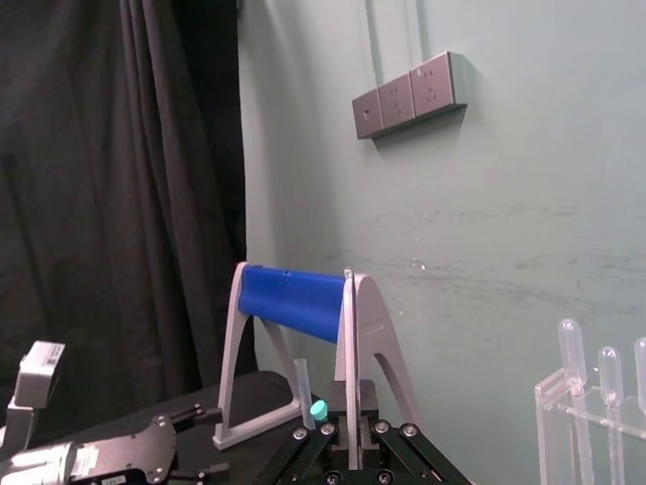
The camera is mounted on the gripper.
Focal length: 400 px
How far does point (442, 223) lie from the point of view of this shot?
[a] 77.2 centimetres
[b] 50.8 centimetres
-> a
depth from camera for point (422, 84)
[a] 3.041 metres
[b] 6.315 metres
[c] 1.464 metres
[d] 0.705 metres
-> d
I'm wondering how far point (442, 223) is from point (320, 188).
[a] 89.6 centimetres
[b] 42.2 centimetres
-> b
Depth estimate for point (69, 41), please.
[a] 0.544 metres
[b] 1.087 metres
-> b
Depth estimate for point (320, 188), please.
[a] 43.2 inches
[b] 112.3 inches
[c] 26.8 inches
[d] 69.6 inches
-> a
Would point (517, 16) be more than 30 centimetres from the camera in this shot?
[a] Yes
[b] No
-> a
